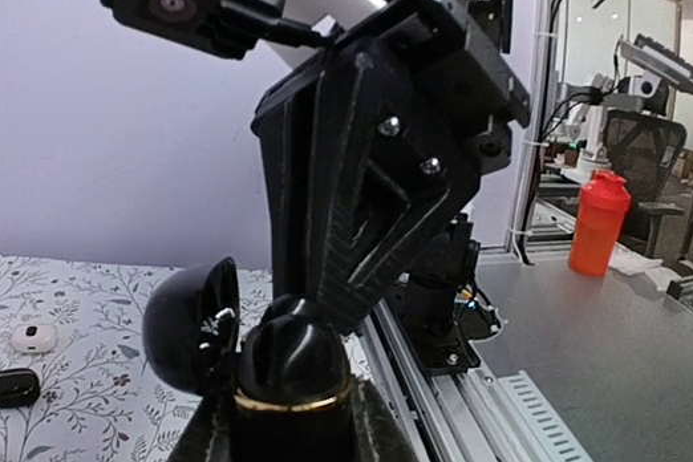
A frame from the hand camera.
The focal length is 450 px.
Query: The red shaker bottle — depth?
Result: 0.603 metres
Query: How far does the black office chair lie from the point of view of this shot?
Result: 1.615 metres
